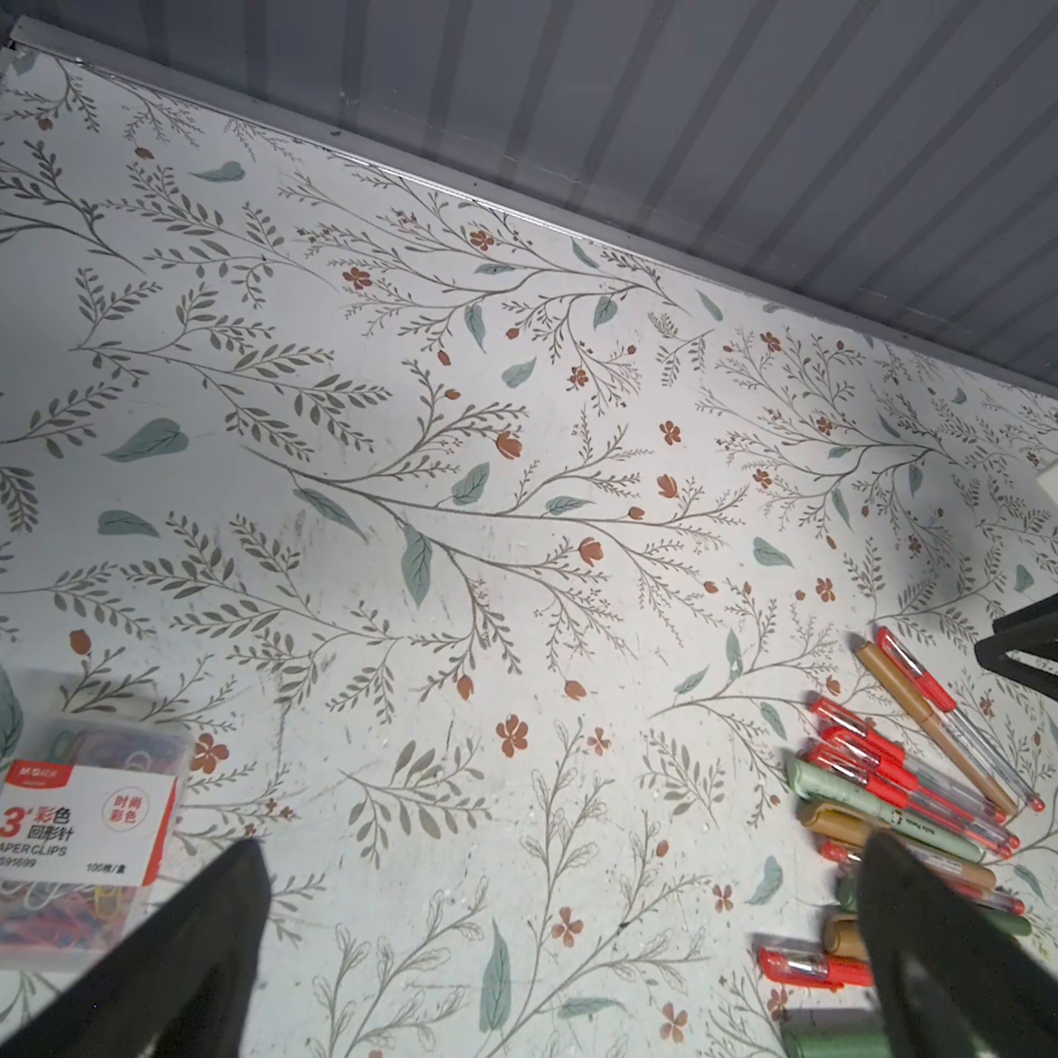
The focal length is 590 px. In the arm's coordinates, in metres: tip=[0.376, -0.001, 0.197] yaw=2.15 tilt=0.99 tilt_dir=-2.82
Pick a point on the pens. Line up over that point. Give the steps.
Pens: at (903, 800)
Spot straight below the gripper: (396, 858)
Offset right in the image ≈ 0.284 m
Offset up in the image ≈ 0.028 m
Image right, in the arm's axes = (cos(yaw), sin(yaw)) = (cos(2.15), sin(2.15)) = (-0.547, 0.837)
Image up, in the arm's axes = (-sin(yaw), cos(yaw)) = (-0.837, -0.547)
Move = offset right × image right + offset up × image up = 0.284 × (-0.547, 0.837) + 0.028 × (-0.837, -0.547) = (-0.179, 0.222) m
Goal = tip + move = (0.376, -0.001) + (-0.179, 0.222) = (0.197, 0.221) m
Distance to move = √((-0.179)² + 0.222²) = 0.285 m
Already lined up (within 0.02 m)? 0.285 ≥ 0.02, so no
